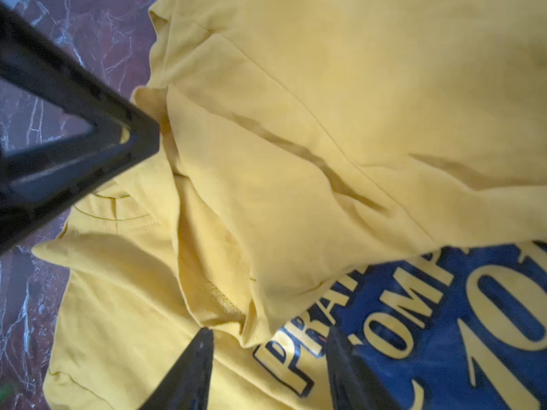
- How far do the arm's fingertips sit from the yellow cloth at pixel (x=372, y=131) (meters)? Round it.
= 0.10
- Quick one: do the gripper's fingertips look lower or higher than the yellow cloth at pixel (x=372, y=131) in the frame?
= lower
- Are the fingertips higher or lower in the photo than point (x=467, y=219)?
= lower
